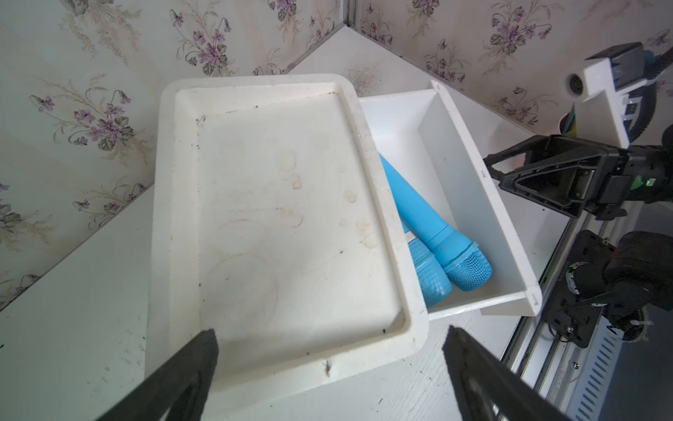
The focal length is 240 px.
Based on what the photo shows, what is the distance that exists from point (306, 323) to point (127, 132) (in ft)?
1.619

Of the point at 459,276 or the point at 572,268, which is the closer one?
the point at 459,276

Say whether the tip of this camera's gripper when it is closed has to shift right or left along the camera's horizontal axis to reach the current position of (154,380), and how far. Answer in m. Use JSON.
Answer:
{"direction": "left", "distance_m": 0.051}

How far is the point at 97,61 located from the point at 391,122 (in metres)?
0.449

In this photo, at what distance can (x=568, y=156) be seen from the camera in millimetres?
247

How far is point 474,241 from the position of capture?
0.277 m

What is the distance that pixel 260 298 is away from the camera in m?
0.196

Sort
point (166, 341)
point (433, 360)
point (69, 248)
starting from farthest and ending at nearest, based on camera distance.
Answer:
point (69, 248) > point (433, 360) > point (166, 341)

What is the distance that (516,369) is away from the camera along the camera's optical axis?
38.7cm

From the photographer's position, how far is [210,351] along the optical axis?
0.091 m

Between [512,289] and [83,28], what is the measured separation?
0.614 metres

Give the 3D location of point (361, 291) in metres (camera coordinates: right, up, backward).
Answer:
(0.024, -0.066, -0.198)

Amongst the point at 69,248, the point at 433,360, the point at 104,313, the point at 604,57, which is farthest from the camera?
the point at 69,248

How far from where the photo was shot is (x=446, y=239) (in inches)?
10.19

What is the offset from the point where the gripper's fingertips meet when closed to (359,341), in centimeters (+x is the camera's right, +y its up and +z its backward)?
(2.1, -4.8, -9.1)

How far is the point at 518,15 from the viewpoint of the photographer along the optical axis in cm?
48.9

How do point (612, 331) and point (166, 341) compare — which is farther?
point (612, 331)

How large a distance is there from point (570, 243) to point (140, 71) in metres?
0.840

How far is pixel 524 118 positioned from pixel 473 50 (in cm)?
21.0

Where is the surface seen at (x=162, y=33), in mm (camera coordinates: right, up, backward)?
(-288, 275, -399)

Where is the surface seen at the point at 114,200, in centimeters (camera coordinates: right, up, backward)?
(-45.3, 1.3, -49.0)

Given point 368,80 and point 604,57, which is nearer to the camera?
point 604,57

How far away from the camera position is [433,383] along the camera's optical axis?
0.381m

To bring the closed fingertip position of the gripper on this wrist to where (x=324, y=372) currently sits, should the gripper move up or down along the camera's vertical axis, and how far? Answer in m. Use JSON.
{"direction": "down", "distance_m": 0.058}

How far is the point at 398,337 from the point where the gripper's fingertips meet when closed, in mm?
104

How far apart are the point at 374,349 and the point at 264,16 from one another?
633 mm

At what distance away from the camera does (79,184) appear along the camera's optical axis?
427 millimetres
